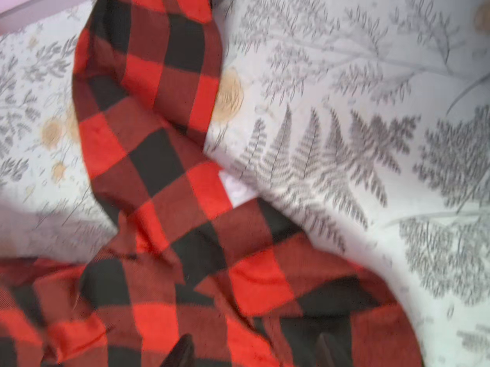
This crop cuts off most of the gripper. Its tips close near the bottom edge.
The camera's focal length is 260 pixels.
required lateral move for the red fabric seen at column 27, row 347 = left
fingers to the white label seen at column 240, row 193 forward along the tool axis (inches) = 4
estimated depth of the red fabric seen at column 27, row 347 (inches) = 10
